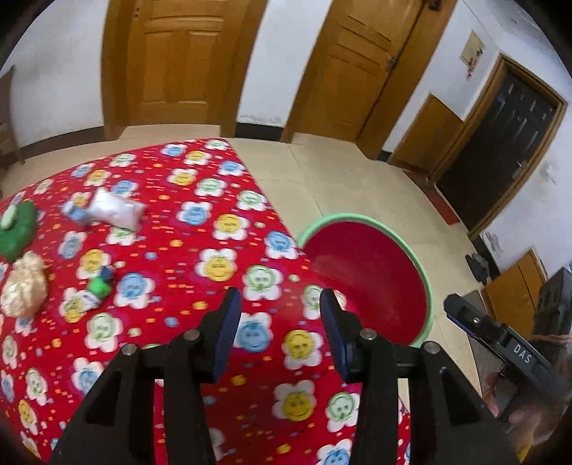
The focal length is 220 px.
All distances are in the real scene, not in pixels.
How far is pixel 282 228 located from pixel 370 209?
1.249 metres

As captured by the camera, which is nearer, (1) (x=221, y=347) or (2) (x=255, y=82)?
(1) (x=221, y=347)

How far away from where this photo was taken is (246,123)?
136.5cm

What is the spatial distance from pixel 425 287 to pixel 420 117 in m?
1.993

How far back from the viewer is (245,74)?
3.501 feet

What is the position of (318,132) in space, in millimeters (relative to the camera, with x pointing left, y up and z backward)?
(-313, 942, -1815)

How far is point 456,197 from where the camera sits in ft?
6.282

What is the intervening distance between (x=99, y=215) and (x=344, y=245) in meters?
0.382

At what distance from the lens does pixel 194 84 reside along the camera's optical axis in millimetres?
1176

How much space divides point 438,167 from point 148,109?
290.5 cm

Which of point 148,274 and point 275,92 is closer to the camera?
point 148,274

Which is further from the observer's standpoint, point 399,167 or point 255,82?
point 399,167

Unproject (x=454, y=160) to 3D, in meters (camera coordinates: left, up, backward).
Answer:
(-1.992, 0.894, -1.883)

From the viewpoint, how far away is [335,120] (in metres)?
1.745

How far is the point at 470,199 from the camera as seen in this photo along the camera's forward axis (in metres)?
1.741

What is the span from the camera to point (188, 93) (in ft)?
3.997

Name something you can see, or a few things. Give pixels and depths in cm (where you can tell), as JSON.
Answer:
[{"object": "table", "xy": [200, 250], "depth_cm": 20.9}, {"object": "wrinkled cream-coloured wad", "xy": [23, 290]}, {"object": "small green cap", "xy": [98, 286], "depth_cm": 13.8}]

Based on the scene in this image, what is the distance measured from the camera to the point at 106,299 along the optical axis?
147mm
